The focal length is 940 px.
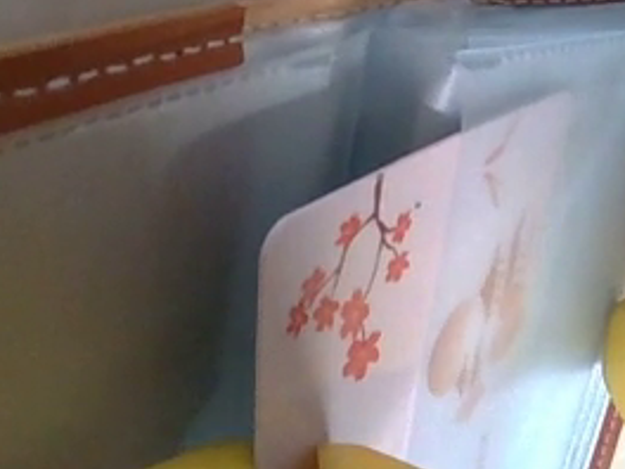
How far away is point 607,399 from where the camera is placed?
6.37 inches

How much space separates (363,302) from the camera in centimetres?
9.6

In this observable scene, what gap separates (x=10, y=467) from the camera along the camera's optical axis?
0.292 ft

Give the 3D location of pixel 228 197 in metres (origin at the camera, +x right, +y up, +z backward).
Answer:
(-0.009, 0.004, -0.096)

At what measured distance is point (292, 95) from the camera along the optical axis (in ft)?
0.313

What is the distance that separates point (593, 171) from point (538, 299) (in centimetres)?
1.8

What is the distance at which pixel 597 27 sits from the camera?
11.4cm

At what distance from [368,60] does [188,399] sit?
0.043 meters

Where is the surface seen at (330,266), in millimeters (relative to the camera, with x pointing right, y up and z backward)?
(2, -3, -89)

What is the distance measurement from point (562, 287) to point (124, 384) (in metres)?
0.064

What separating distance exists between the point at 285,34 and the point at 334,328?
0.030 metres

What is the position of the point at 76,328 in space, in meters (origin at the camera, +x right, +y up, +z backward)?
(-0.022, -0.009, -0.089)

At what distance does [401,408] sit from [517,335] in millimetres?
24

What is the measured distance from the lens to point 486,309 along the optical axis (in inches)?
4.60

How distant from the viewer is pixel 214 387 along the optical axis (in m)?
0.109

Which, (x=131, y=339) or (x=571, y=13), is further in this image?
(x=571, y=13)

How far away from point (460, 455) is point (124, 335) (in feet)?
0.179

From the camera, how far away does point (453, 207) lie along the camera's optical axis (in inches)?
4.03

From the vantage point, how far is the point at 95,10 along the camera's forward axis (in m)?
0.085
